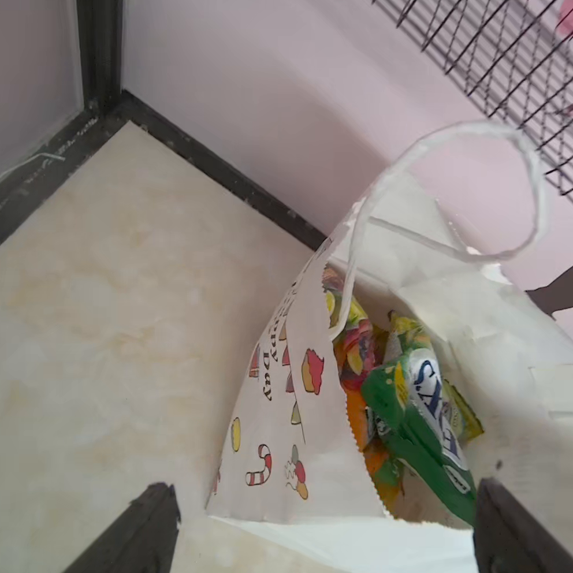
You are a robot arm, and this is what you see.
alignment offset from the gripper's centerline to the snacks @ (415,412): right: 7.0 cm, down: 11.1 cm
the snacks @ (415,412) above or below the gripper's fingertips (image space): above
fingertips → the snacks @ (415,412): 19.6 cm
